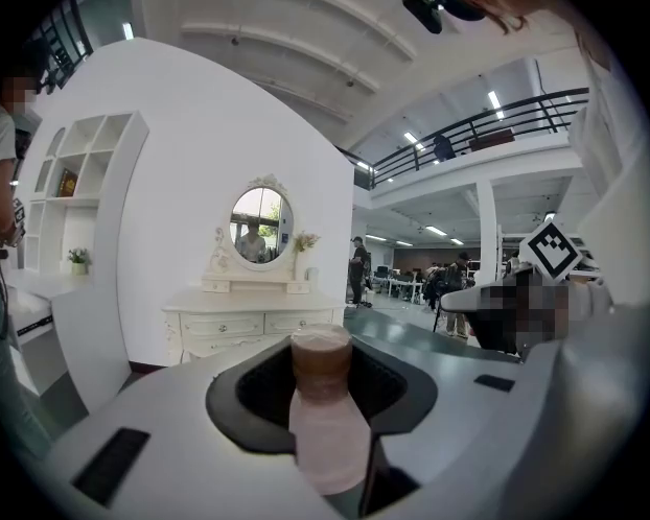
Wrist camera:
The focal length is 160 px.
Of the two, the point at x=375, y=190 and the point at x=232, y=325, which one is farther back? The point at x=375, y=190.
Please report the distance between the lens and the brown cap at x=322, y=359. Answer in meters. Approximately 0.07 metres.
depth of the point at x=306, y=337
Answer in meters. Approximately 0.09 metres.
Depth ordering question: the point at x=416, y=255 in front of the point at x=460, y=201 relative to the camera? No.
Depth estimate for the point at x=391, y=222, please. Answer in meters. Approximately 4.60 metres.
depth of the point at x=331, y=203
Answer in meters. Approximately 1.37 metres.
